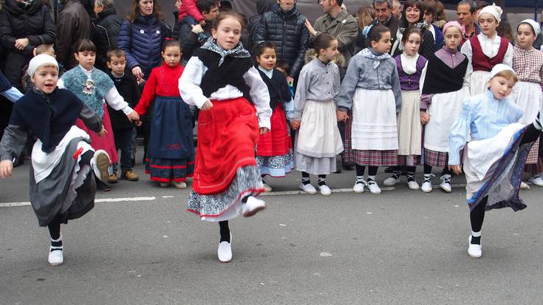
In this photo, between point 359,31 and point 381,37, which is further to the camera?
point 359,31

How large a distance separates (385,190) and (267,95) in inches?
116

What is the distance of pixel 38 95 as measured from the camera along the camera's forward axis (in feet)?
17.2

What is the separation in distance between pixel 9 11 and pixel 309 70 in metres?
3.98

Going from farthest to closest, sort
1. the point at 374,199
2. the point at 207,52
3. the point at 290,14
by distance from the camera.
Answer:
the point at 290,14
the point at 374,199
the point at 207,52

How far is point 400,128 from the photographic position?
26.5 feet

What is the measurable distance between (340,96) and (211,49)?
9.26 feet

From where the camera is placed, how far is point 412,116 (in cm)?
808

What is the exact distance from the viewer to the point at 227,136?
518 centimetres

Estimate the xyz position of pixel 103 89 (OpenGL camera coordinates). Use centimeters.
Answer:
(-175, 66, -768)

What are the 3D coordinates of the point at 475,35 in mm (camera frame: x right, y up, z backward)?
(2442, 1407, -8797)

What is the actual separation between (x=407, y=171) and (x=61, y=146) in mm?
4339

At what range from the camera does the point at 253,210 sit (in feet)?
15.6

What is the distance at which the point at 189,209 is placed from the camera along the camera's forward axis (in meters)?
5.54

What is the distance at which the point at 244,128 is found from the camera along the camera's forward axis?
517 cm

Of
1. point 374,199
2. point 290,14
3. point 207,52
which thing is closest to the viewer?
point 207,52

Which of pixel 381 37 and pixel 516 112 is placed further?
pixel 381 37

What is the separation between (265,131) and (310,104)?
7.87 feet

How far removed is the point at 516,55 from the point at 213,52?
427cm

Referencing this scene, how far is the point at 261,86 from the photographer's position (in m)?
5.50

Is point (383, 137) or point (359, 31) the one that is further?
point (359, 31)

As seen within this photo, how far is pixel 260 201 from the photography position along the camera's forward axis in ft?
15.7

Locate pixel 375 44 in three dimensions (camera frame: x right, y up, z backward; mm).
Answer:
(1103, 1142, -7777)
